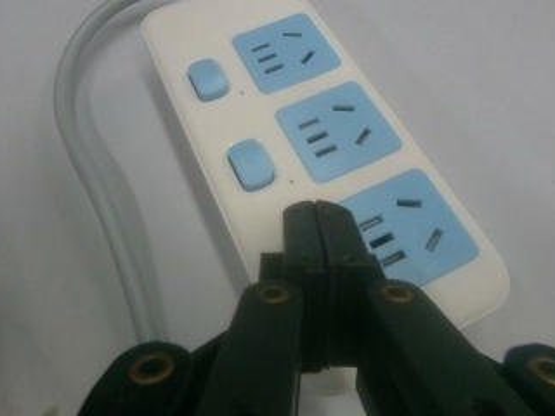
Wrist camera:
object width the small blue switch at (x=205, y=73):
0.012 m
